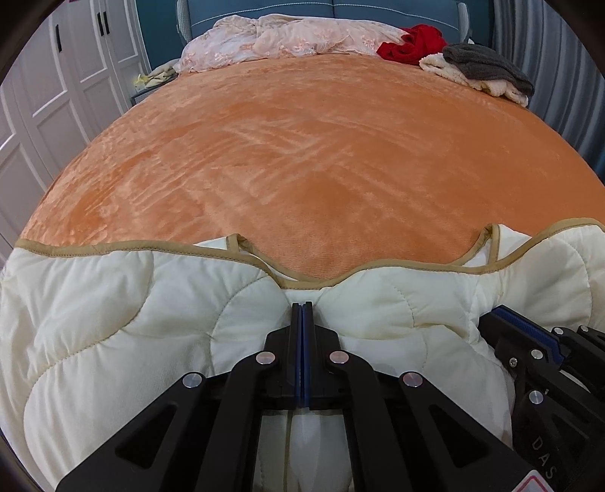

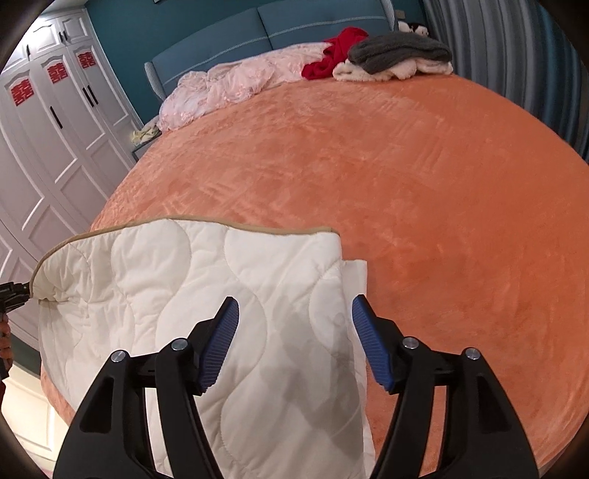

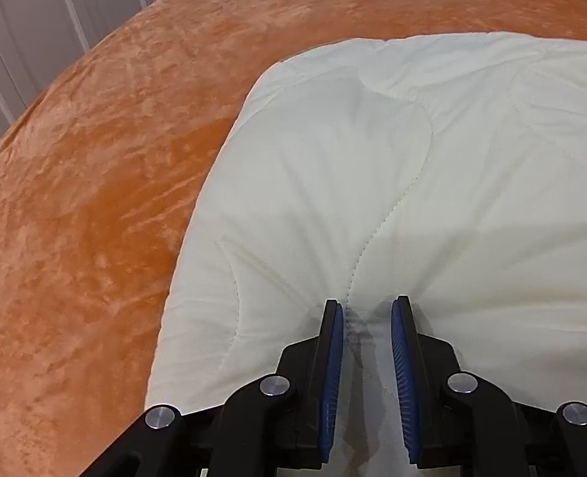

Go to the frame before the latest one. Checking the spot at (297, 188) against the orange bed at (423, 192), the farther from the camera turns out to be the spot at (297, 188).
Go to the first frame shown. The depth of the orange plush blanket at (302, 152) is 0.203 meters.
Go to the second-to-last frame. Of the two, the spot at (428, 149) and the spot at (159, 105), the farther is the spot at (159, 105).
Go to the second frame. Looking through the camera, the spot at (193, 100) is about 1.055 meters away.
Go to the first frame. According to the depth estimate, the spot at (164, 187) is 0.192 meters from the camera.
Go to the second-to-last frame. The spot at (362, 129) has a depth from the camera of 0.436 meters.
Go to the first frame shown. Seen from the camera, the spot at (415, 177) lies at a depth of 0.173 meters.
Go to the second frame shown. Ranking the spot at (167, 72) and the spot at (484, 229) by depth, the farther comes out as the spot at (167, 72).
